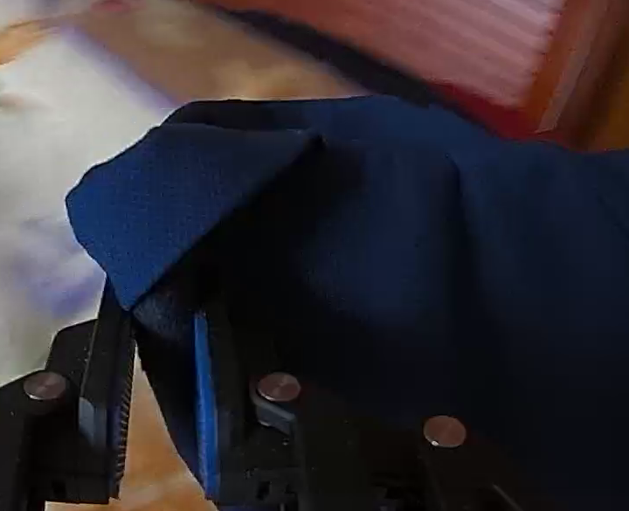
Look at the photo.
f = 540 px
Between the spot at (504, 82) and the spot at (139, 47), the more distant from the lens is the spot at (504, 82).
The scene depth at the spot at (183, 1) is twenty-one inches.
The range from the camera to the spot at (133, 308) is four inches.
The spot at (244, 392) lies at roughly three inches from the camera.
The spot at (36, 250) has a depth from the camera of fourteen inches.
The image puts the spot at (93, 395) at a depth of three inches.
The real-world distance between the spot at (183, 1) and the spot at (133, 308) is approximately twenty-one inches.
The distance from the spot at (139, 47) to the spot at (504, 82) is fifteen inches.
